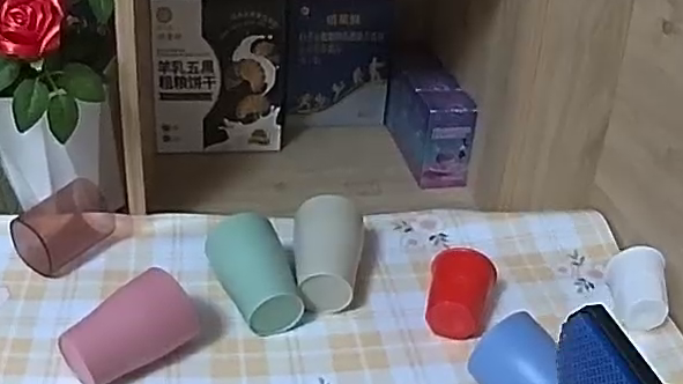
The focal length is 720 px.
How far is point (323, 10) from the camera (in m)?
0.98
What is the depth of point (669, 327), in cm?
62.5
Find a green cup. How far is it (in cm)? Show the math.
Location: (255, 273)
Edges: (223, 218), (292, 327)
Apparent span = √((292 - 223)² + (327 - 218)²) = 129 px
Real span ≈ 12.1 cm
Depth = focal length × real span / apparent span = 720 × 12.1 / 129 = 67.5 cm
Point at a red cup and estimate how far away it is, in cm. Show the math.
Location: (460, 290)
Edges: (456, 340), (467, 248)
Apparent span = √((467 - 456)² + (340 - 248)²) = 93 px
Real span ≈ 8.6 cm
Depth = focal length × real span / apparent span = 720 × 8.6 / 93 = 66.6 cm
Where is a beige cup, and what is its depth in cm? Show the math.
Location: (325, 253)
Edges: (322, 312), (331, 194)
Apparent span = √((331 - 322)² + (312 - 194)²) = 118 px
Real span ≈ 11.7 cm
Depth = focal length × real span / apparent span = 720 × 11.7 / 118 = 71.4 cm
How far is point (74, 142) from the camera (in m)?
0.73
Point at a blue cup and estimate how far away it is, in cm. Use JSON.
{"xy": [524, 371], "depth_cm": 51.5}
